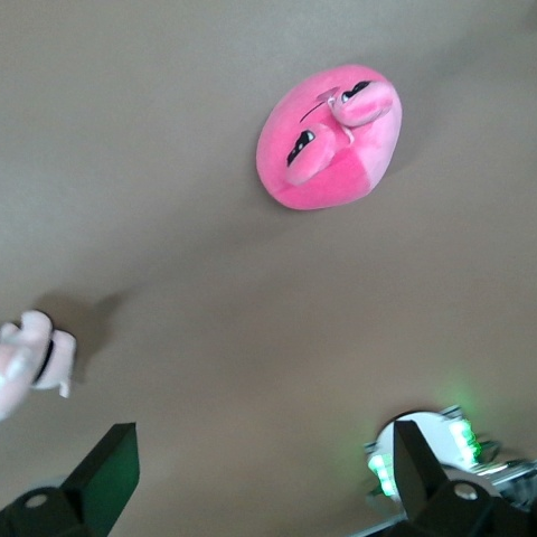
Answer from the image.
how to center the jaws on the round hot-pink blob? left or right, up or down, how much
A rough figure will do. 5 cm to the right, 15 cm up
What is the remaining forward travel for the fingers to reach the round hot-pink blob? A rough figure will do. 27 cm
